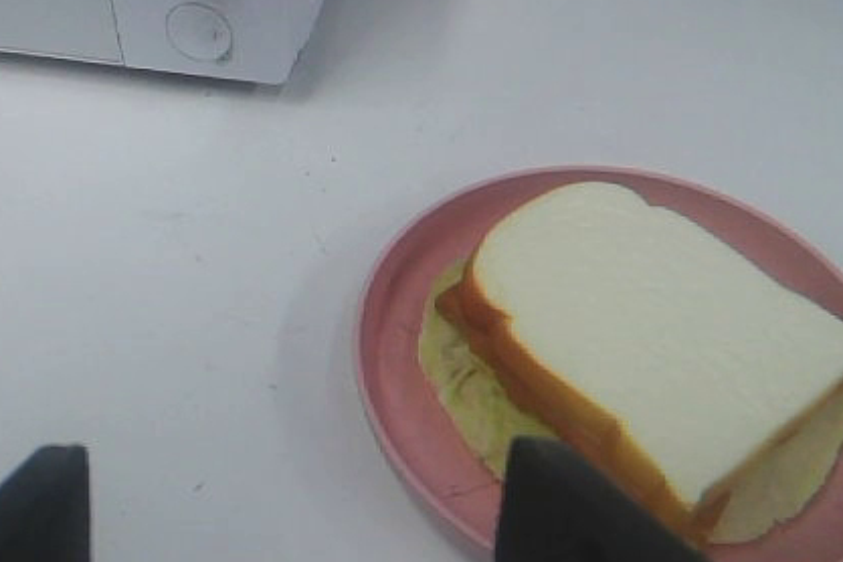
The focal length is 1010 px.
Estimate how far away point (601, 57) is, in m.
0.58
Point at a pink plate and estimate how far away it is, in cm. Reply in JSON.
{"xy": [807, 548], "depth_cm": 35.5}
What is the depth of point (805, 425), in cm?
37.0
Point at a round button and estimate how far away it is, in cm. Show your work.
Pixel: (201, 37)
Endpoints: (165, 25), (231, 38)
Size in pixels = √((231 − 165)² + (38 − 25)²) = 67 px
Real size ≈ 3.5 cm
Depth = focal length × real size ÷ size in pixels = 1010 × 3.5 ÷ 67 = 52.8 cm
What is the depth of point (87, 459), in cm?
40.9
